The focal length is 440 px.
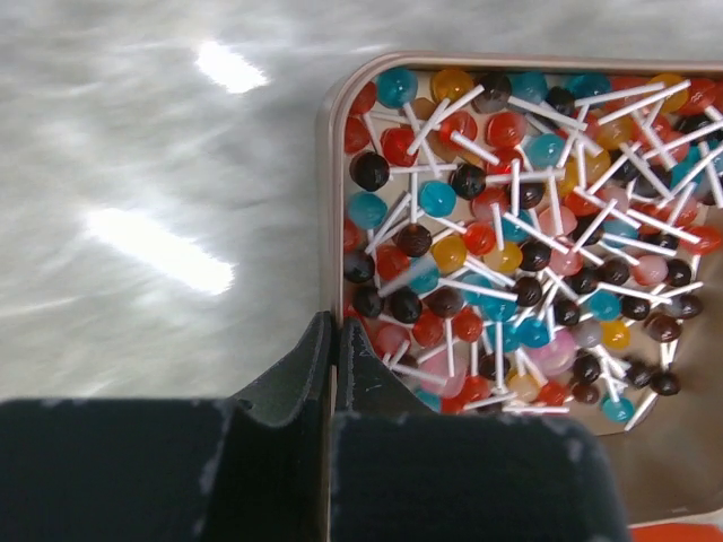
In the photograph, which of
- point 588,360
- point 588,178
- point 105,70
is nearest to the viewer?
point 105,70

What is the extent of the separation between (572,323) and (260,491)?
179mm

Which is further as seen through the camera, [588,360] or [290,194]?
[588,360]

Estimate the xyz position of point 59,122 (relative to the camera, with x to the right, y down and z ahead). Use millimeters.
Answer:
(-107, -54, 156)

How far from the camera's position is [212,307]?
0.615 ft

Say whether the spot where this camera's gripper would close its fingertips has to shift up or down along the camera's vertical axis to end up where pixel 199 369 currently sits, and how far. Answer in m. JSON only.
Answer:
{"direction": "down", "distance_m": 0.025}

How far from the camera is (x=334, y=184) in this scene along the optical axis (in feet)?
0.424

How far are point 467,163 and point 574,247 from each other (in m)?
0.059

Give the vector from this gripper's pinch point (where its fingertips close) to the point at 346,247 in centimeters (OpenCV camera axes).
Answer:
(0.1, -2.8, 2.3)

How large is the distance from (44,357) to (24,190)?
0.230 ft

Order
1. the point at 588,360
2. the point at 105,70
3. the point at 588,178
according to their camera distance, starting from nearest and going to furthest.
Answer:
1. the point at 105,70
2. the point at 588,178
3. the point at 588,360

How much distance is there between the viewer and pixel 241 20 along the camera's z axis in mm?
154

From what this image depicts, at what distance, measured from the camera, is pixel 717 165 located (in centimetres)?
17.8

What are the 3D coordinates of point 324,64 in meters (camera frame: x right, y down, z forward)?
(-0.013, -0.077, 0.163)

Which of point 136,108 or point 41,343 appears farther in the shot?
point 41,343

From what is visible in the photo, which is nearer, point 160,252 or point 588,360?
point 160,252

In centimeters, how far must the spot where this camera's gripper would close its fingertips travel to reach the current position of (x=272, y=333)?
5.7

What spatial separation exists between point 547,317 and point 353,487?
7.16 inches

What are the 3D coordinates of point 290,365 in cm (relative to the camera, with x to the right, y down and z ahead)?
(-1.5, 2.0, 9.9)

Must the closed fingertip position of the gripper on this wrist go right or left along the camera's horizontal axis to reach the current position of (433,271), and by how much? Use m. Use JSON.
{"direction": "right", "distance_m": 0.035}

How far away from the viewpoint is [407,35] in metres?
0.164

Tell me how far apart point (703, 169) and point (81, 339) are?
0.265 m

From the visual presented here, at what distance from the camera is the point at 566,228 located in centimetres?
17.9

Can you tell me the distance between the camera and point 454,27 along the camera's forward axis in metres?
0.165

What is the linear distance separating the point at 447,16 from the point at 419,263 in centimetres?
9.3

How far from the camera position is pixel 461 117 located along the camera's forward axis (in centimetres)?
16.1

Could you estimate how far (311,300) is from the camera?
0.634ft
